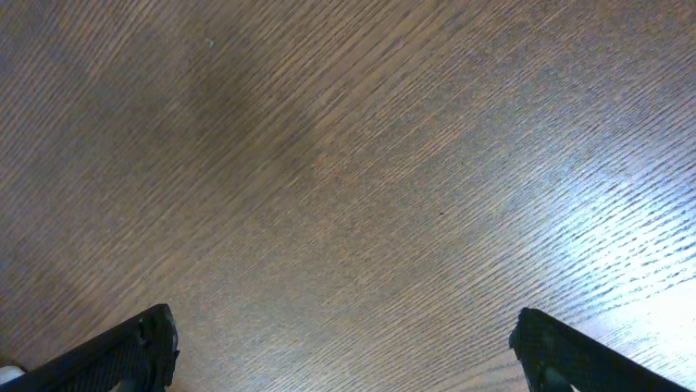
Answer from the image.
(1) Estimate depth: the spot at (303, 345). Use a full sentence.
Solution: In this image, the depth of the spot at (303, 345) is roughly 0.208m.
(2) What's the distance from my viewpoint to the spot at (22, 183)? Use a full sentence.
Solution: Looking through the camera, the spot at (22, 183) is about 0.198m away.
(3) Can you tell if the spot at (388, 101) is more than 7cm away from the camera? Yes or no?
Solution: Yes.
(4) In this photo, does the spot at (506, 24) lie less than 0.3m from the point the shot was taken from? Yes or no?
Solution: Yes.
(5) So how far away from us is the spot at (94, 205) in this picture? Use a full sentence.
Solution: The spot at (94, 205) has a depth from the camera of 0.198m.
